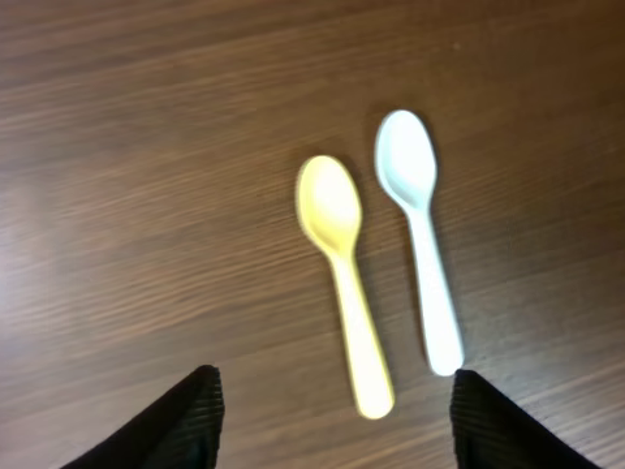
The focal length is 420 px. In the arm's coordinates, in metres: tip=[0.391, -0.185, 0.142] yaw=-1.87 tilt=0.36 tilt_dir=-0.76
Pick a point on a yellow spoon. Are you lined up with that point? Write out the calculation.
Yellow spoon: pixel (330, 210)
Where the gripper would land: (293, 265)
Offset right in the picture ≈ 0.019 m
Offset up in the picture ≈ 0.033 m
Picture right, in the arm's axes = (cos(yaw), sin(yaw)) = (cos(-1.87), sin(-1.87)) = (-0.295, -0.956)
Picture up, in the arm's axes = (-sin(yaw), cos(yaw)) = (0.956, -0.295)
Move = offset right × picture right + offset up × picture up = 0.019 × (-0.295, -0.956) + 0.033 × (0.956, -0.295) = (0.026, -0.028) m
Goal = tip + move = (0.391, -0.185) + (0.026, -0.028) = (0.417, -0.213) m
Distance to move = √(0.026² + (-0.028)²) = 0.038 m
Lined up (within 0.02 m)? 0.038 ≥ 0.02, so no
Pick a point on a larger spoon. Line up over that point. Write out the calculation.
Larger spoon: pixel (405, 156)
Where the gripper would land: (293, 265)
Offset right in the picture ≈ 0.061 m
Offset up in the picture ≈ 0.063 m
Picture right, in the arm's axes = (cos(yaw), sin(yaw)) = (cos(-1.87), sin(-1.87)) = (-0.295, -0.956)
Picture up, in the arm's axes = (-sin(yaw), cos(yaw)) = (0.956, -0.295)
Move = offset right × picture right + offset up × picture up = 0.061 × (-0.295, -0.956) + 0.063 × (0.956, -0.295) = (0.042, -0.077) m
Goal = tip + move = (0.391, -0.185) + (0.042, -0.077) = (0.433, -0.262) m
Distance to move = √(0.042² + (-0.077)²) = 0.088 m
Already lined up (within 0.02 m)? 0.088 ≥ 0.02, so no
